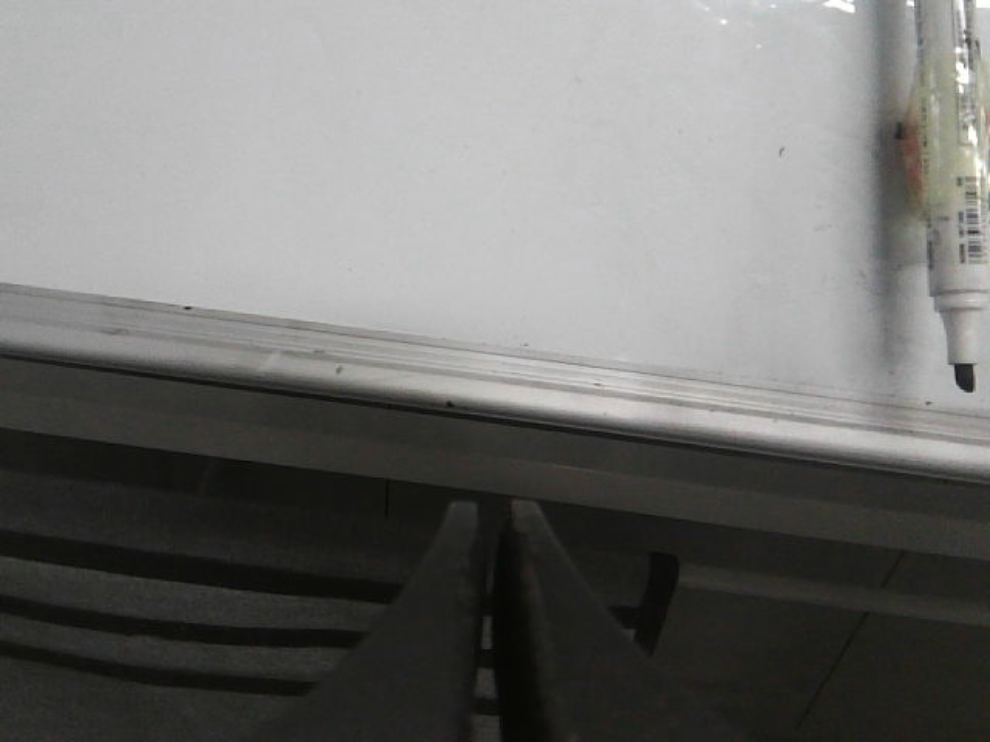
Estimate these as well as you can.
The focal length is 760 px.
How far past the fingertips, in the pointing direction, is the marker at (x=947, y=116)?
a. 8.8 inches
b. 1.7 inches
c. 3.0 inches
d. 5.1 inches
d.
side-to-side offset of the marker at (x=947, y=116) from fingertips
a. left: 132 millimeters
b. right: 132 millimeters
b.
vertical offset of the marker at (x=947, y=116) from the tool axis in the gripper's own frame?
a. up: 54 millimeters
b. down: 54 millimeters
a.
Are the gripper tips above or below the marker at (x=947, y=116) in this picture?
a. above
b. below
b.
